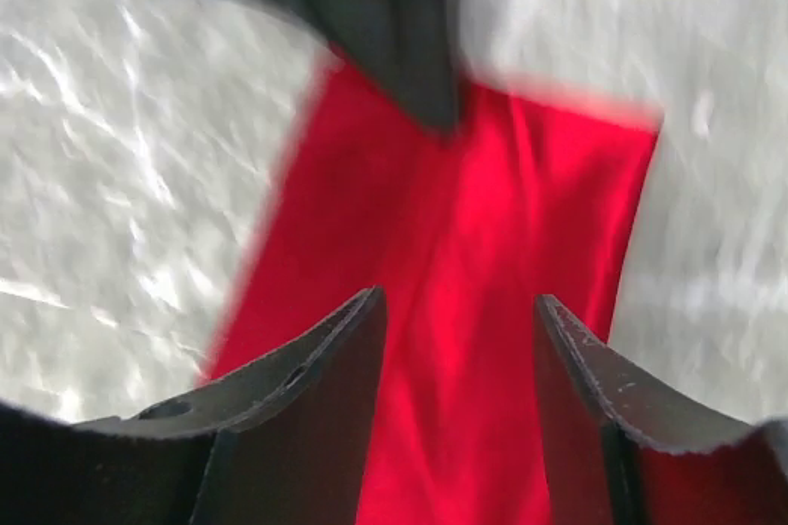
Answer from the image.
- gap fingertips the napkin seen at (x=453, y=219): 12.3 cm
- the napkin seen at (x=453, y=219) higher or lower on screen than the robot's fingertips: higher
